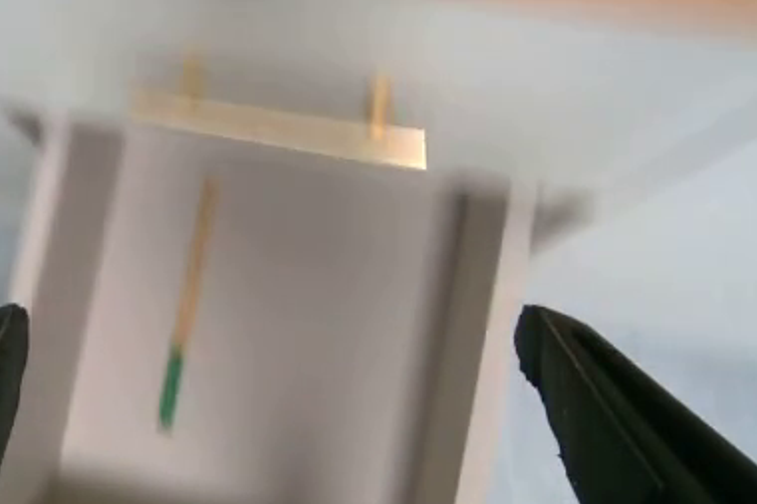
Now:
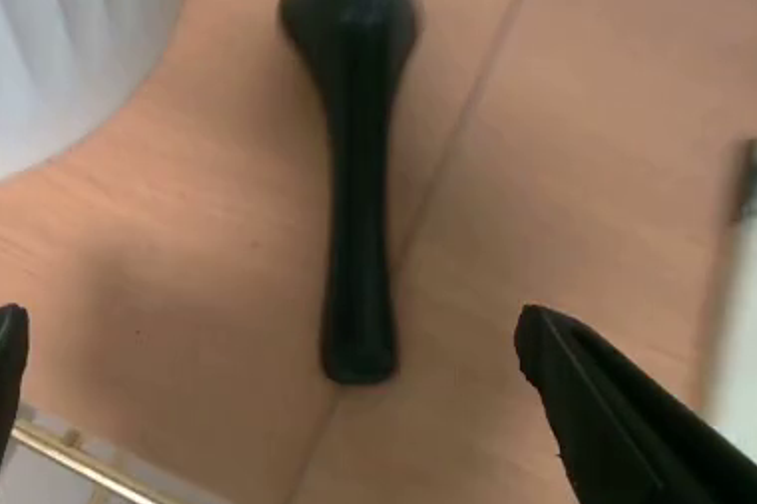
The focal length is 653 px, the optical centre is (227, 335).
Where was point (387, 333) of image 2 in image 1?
out of view
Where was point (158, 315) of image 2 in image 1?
out of view
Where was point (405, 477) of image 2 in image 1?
out of view
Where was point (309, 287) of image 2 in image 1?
out of view
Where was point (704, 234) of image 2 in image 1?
out of view
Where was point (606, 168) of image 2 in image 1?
out of view
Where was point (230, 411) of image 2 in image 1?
out of view
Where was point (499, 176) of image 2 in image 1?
out of view
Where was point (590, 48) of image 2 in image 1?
out of view
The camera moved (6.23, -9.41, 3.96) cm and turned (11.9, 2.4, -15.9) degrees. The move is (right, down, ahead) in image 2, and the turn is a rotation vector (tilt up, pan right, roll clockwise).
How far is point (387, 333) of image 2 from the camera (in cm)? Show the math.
In image 1: out of view, so can't triangulate
Depth ≈ 18.1 cm
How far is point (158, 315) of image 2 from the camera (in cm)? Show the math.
In image 1: out of view, so can't triangulate
Depth ≈ 18.2 cm
